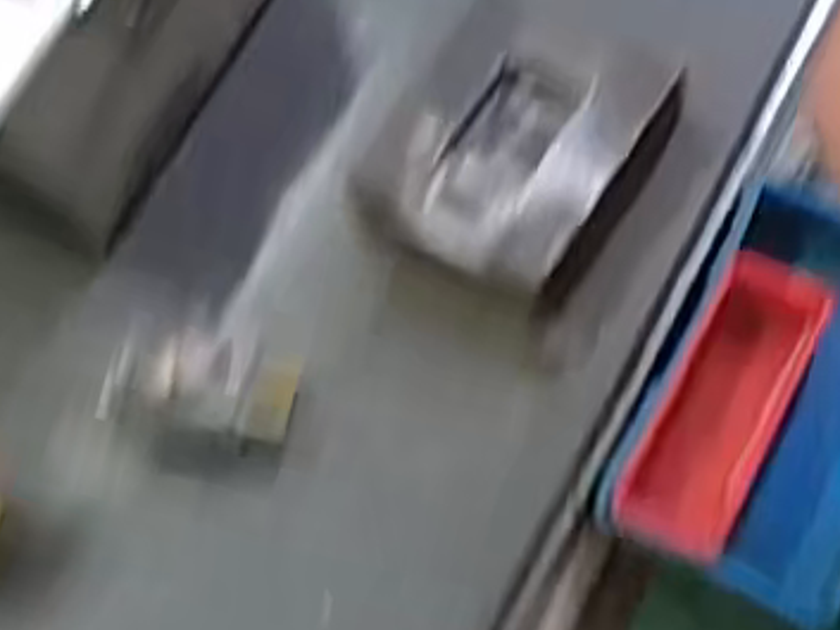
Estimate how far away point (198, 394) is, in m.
0.373
